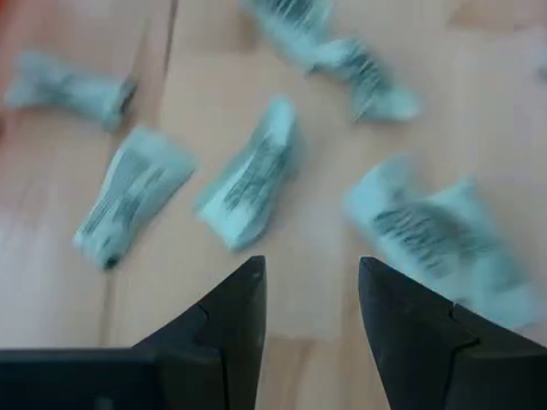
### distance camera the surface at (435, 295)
3 in

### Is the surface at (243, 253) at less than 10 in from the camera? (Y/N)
Y

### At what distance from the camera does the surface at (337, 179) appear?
6 in

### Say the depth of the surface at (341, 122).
6 in

